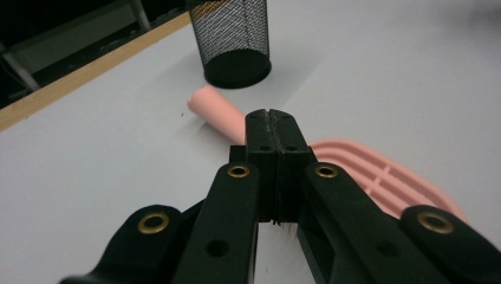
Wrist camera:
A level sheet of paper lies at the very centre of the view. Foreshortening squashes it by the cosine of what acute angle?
About 44 degrees

